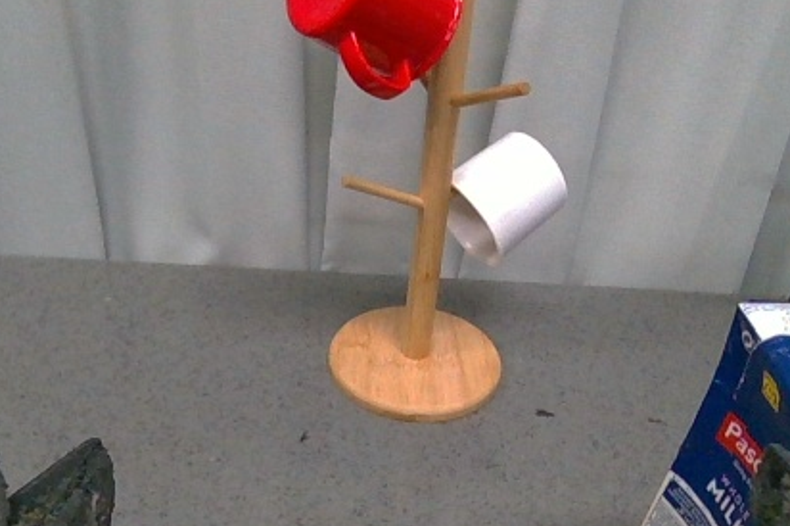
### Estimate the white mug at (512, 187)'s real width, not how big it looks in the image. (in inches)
about 3.4 in

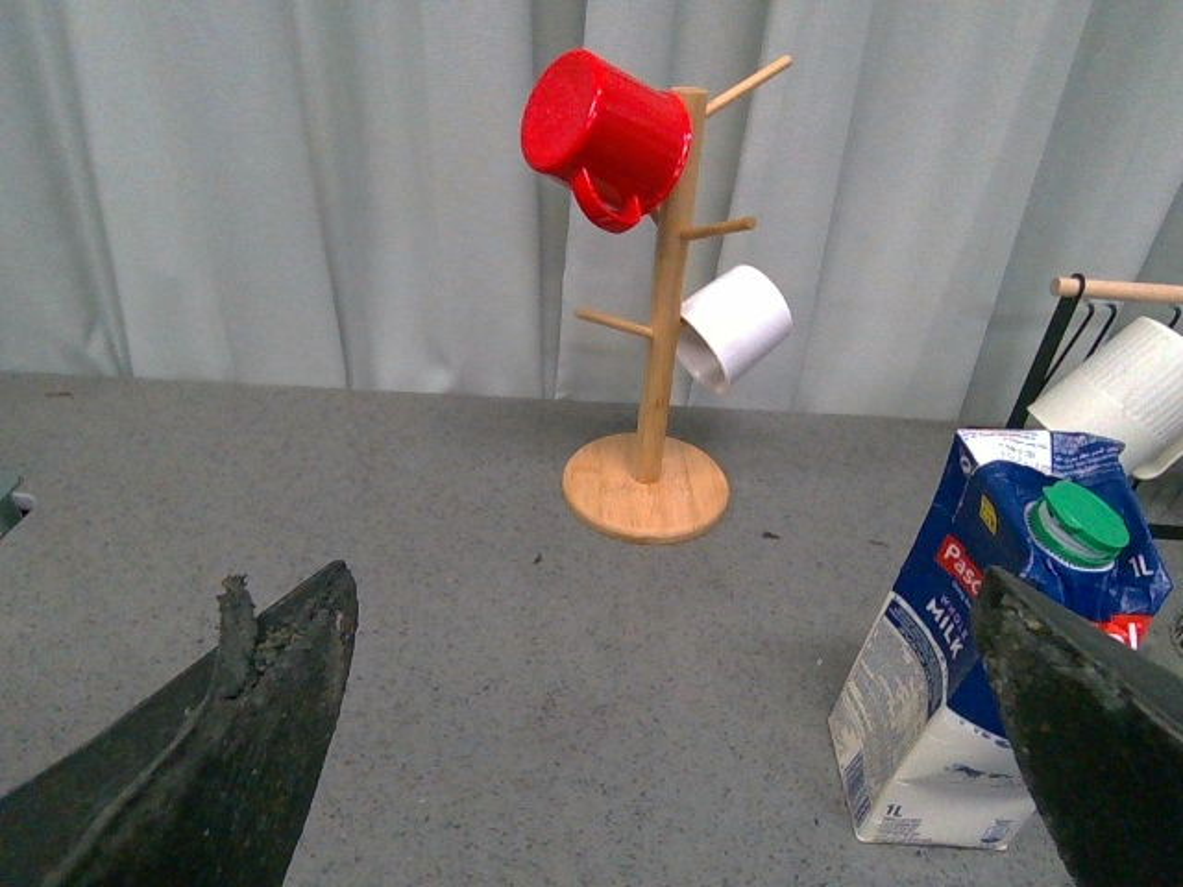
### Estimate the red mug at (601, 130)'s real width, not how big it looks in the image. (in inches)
about 3.6 in

